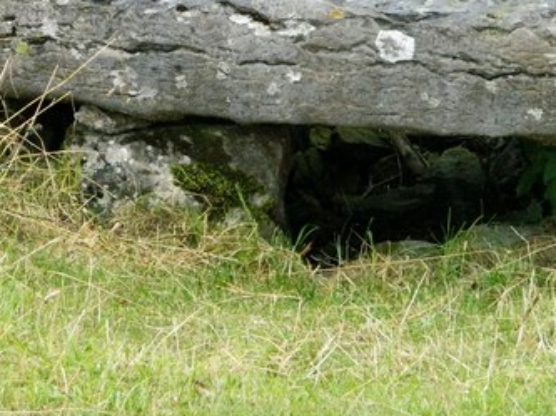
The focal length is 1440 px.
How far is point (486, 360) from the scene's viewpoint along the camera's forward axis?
14.8ft

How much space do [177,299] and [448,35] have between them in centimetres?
134

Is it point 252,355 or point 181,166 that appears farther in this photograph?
point 181,166

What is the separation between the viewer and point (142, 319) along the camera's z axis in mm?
4779

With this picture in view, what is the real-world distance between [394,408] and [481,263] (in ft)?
4.90

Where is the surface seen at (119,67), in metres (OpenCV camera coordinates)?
(-0.59, -0.52, 5.39)

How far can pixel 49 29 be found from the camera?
544cm

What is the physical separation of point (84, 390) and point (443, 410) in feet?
3.28

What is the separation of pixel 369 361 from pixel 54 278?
3.82 ft

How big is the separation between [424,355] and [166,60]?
1564mm

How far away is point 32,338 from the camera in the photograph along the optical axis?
14.3 feet

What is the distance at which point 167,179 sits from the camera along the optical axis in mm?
5525

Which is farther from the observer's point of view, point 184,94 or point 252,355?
point 184,94

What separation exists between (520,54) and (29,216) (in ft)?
6.09

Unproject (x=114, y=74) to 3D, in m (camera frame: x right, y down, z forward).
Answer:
(-0.61, -0.50, 5.40)

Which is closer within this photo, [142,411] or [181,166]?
[142,411]

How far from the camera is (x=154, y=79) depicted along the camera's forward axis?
5353 millimetres

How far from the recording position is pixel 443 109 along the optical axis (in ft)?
16.9

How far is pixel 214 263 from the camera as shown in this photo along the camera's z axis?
5.30 m

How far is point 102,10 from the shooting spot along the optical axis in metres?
5.39

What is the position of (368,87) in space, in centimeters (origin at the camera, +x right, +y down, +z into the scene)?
(33, -43, 518)
